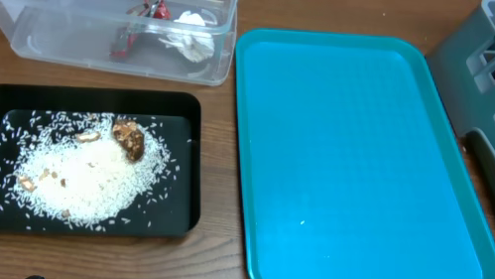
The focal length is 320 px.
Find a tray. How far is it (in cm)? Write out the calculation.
Pixel: (364, 213)
Edges: (241, 174), (464, 167)
Span in pixels = √((464 - 241)² + (174 - 167)²) = 223 px
Physical span ≈ 30.3 cm
Distance from the camera = focal length × physical span / span in pixels = 320 × 30.3 / 223 = 43.5 cm
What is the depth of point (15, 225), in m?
0.359
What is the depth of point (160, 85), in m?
0.461
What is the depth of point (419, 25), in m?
0.564
